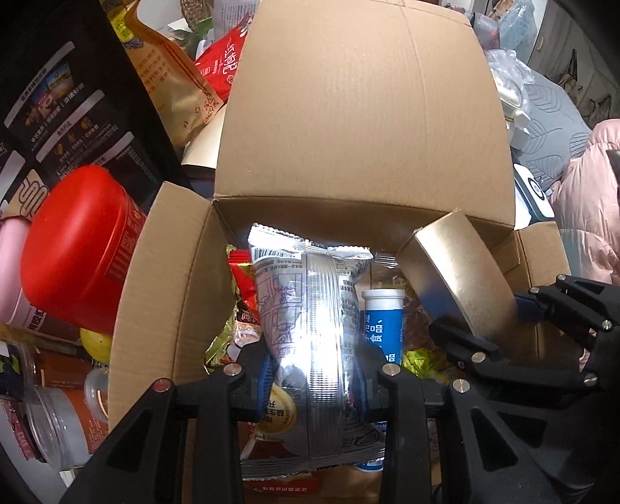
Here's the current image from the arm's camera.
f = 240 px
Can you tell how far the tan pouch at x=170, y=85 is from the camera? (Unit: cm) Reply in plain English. Estimated at 13.4 cm.
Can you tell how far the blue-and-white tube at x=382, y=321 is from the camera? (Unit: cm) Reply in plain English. Estimated at 14.8 cm.
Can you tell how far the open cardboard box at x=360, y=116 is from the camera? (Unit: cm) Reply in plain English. Estimated at 13.1 cm.
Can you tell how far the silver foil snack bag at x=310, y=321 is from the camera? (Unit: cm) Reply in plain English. Estimated at 8.4 cm.
